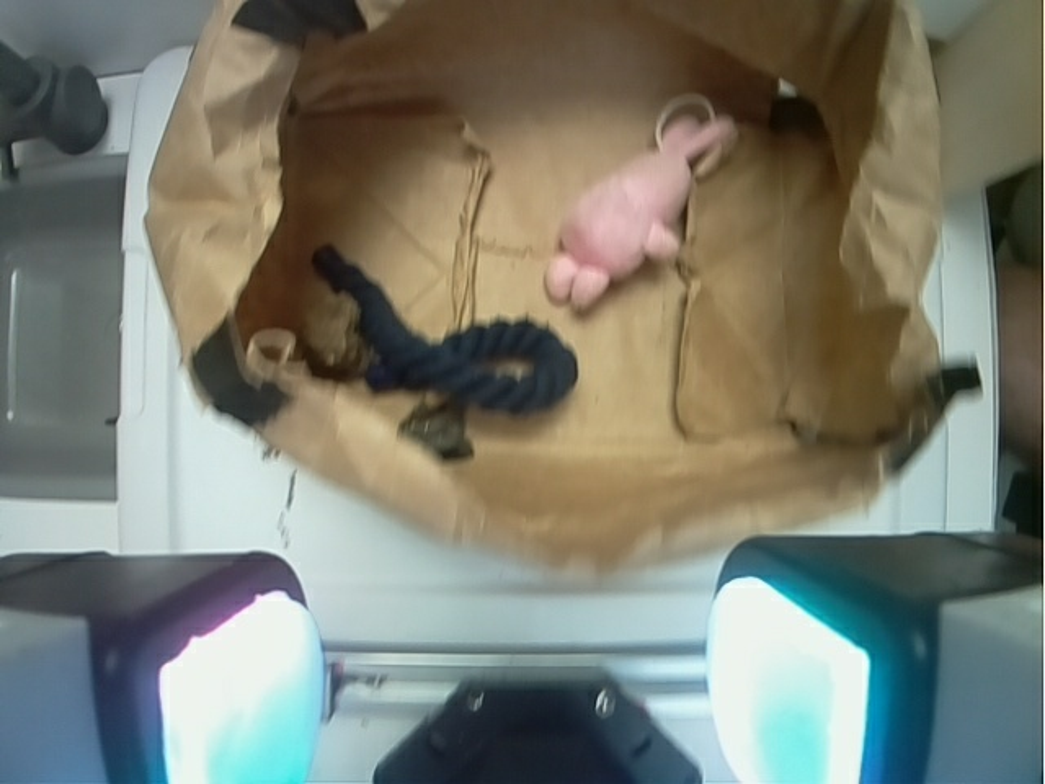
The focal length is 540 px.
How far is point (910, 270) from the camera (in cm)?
16.1
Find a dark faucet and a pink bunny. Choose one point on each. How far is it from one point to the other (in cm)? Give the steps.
Dark faucet: at (49, 102), depth ≈ 24.1 cm
Pink bunny: at (618, 224), depth ≈ 22.9 cm
Difference across the image ≈ 28.4 cm
Depth difference = 24.1 - 22.9 = 1.2 cm
Straight-line distance = √(difference across the image² + depth difference²) = √(28.4² + 1.2²) = 28.4 cm
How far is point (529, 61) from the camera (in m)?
0.248
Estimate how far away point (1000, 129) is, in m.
0.215
